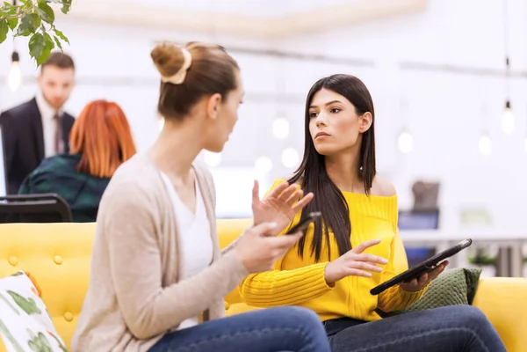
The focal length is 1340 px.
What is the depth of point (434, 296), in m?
4.53
